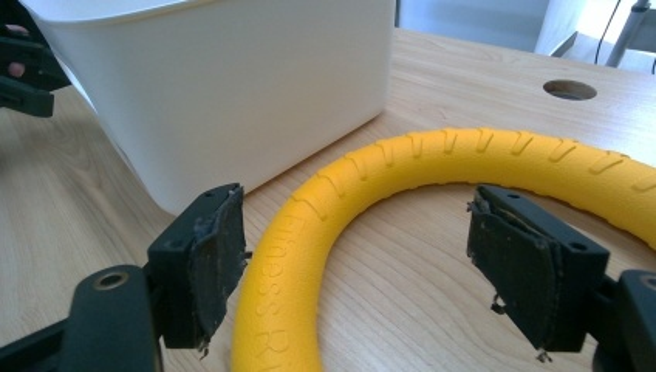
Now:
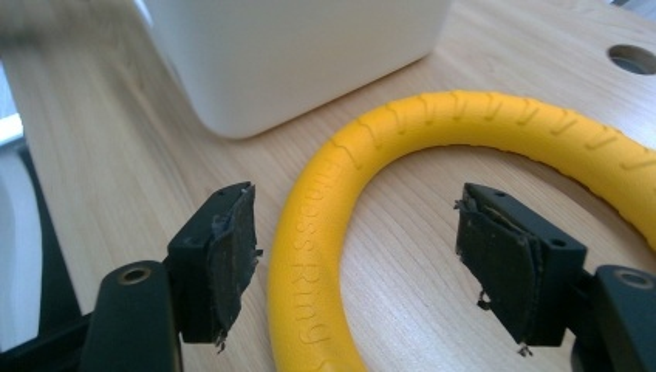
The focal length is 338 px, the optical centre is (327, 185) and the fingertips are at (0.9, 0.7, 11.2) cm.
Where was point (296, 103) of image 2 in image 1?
[255, 171]
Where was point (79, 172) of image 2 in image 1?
[20, 282]
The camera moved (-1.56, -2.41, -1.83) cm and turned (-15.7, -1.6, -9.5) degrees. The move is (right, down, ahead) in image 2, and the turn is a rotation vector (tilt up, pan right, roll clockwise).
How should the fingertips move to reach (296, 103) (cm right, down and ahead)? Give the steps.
Match in image 1: (255, 171)
Lens distortion: small
Corrected for the turn = (255, 171) rotated by (15.7, 1.6, 9.5) degrees = (273, 64)
Disparity in y = 64 - 103 = -39 px
Pixels from centre = 64 - 185 = -121 px
Depth = (focal length * move down - pixels from centre * move ahead) / disparity = (338 * (-2.41) - (-121) * (-1.83)) / (-39) = (-814.58 - 221.43) / (-39) = -1036.01 / (-39) = 26.6 cm
Right of the camera = (x - centre x) * depth / focal length = (296 - 327) * 26.6 / 338 = -2.4 cm
Down from the camera = (y - centre y) * depth / focal length = (103 - 185) * 26.6 / 338 = -6.5 cm
From the fingertips = (right, down, depth) - fingertips = (-2.4, -6.5, 26.6) - (0.9, 0.7, 11.2) = (-3.3, -7.2, 15.4) cm
Would closing now pinch that exact spot? no
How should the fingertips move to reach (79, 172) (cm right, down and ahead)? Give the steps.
Match in image 1: (20, 282)
Lens distortion: small
Corrected for the turn = (20, 282) rotated by (15.7, 1.6, 9.5) degrees = (39, 138)
Disparity in x = 39 - 79 = -40 px
Pixels from centre = 39 - 327 = -288 px
Depth = (focal length * move right - pixels from centre * move ahead) / disparity = (338 * (-1.56) - (-288) * (-1.83)) / (-40) = (-527.28 - 527.04) / (-40) = -1054.32 / (-40) = 26.4 cm
Right of the camera ~ -19.5 cm
Down from the camera ~ -1.0 cm
From the fingertips = (right, down, depth) - fingertips = (-19.5, -1.0, 26.4) - (0.9, 0.7, 11.2) = (-20.4, -1.7, 15.2) cm
Would closing now pinch that exact spot? no
